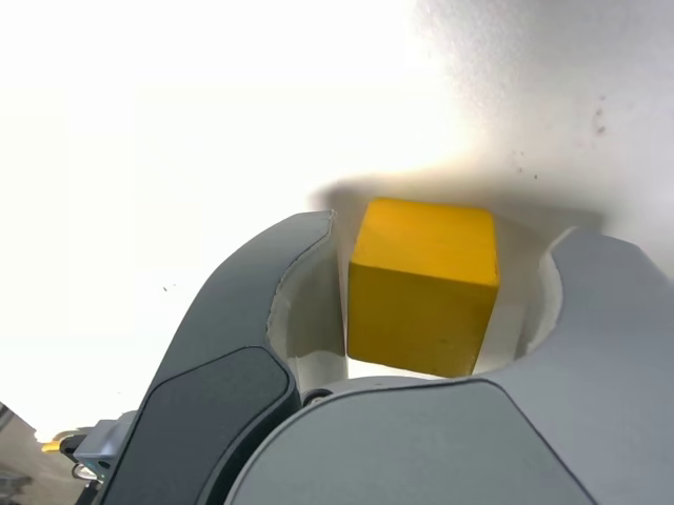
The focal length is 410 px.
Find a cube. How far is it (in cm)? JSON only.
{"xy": [423, 285], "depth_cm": 11.0}
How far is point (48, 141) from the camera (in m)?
0.17
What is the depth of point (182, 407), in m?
0.07
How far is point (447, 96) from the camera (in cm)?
11.8
